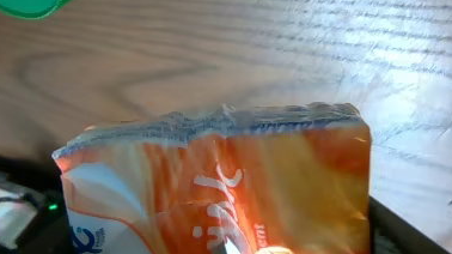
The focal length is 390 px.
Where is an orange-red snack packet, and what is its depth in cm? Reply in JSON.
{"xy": [218, 195], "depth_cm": 7.7}
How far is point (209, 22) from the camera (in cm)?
22.0
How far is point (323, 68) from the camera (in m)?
0.208
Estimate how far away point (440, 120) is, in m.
0.197
